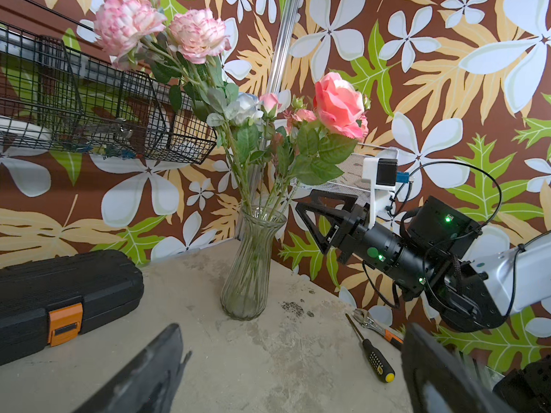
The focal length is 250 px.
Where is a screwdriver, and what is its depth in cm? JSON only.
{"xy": [379, 363], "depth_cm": 48.6}
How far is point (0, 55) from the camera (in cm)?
34.2
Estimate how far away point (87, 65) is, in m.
0.402
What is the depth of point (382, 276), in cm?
71.6
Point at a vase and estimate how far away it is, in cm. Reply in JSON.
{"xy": [244, 295], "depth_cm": 51.5}
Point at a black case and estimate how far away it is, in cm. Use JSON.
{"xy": [14, 318], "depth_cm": 32.1}
